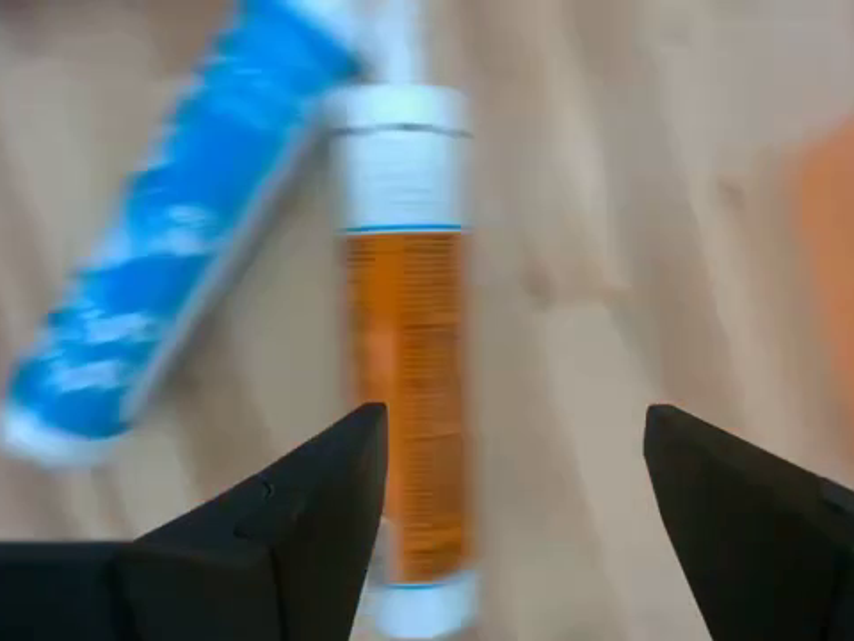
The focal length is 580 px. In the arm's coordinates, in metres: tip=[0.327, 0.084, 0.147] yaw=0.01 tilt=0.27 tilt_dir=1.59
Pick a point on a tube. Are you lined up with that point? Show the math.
Tube: at (201, 193)
Going straight down, the gripper lands at: (487, 334)
Gap right in the image ≈ -0.105 m
Gap up in the image ≈ 0.057 m
Image right, in the arm's axes = (cos(yaw), sin(yaw)) = (cos(0.01), sin(0.01)) = (1.000, 0.010)
Image up, in the arm's axes = (-sin(yaw), cos(yaw)) = (-0.010, 1.000)
Move = gap right × image right + gap up × image up = -0.105 × (1.000, 0.010) + 0.057 × (-0.010, 1.000) = (-0.106, 0.056) m
Target = tip + move = (0.327, 0.084) + (-0.106, 0.056) = (0.221, 0.140) m
Length of the move = √((-0.106)² + 0.056²) = 0.120 m
Lined up (within 0.02 m)? 0.120 ≥ 0.02, so no
